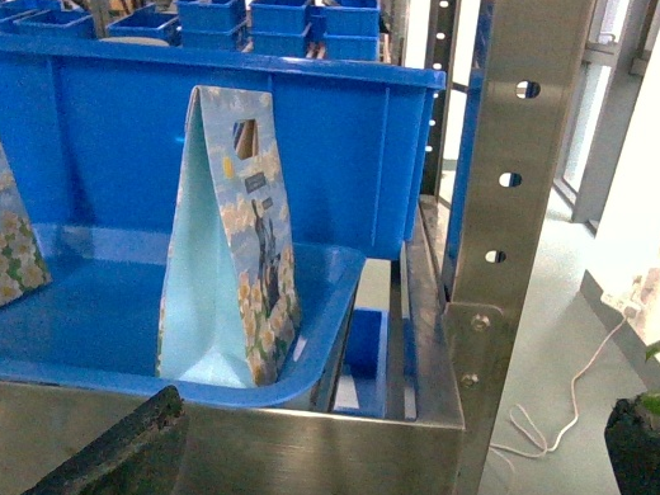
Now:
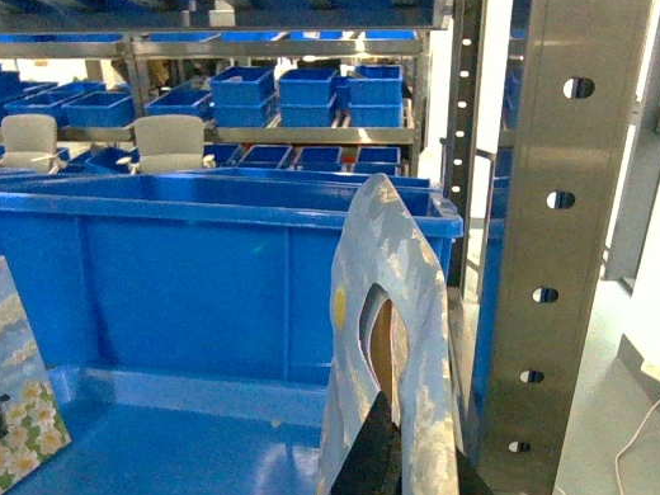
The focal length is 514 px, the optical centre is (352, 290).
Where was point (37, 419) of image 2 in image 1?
[17, 252]
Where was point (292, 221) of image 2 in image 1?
[274, 66]
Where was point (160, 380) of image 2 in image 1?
[139, 236]
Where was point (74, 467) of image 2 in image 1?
[56, 300]
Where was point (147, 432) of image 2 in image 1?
[128, 279]
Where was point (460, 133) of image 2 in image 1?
[438, 35]
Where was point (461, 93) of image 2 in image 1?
out of view
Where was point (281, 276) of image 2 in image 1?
hidden
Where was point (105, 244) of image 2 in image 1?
[81, 90]
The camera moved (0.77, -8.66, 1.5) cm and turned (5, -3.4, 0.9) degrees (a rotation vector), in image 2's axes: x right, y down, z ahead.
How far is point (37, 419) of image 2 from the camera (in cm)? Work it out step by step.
Same point in image 1: (17, 252)
Lens distortion: small
Corrected for the turn = (17, 252) rotated by (-5, 3.4, -0.9) degrees = (59, 302)
Parallax in y = 302 - 419 = -117 px
Pixels from centre = 302 - 290 = 12 px
Depth = (focal length * move down - pixels from centre * move ahead) / parallax = (514 * (-8.66) - 12 * 1.5) / (-117) = (-4451.24 - 18) / (-117) = -4469.24 / (-117) = 38.2 cm
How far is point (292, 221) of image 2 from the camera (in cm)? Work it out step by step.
Same point in image 1: (274, 66)
Lens distortion: small
Corrected for the turn = (274, 66) rotated by (-5, 3.4, -0.9) degrees = (304, 120)
Parallax in y = 120 - 221 = -101 px
Pixels from centre = 120 - 290 = -170 px
Depth = (focal length * move down - pixels from centre * move ahead) / parallax = (514 * (-8.66) - (-170) * 1.5) / (-101) = (-4451.24 - (-255)) / (-101) = -4196.24 / (-101) = 41.5 cm
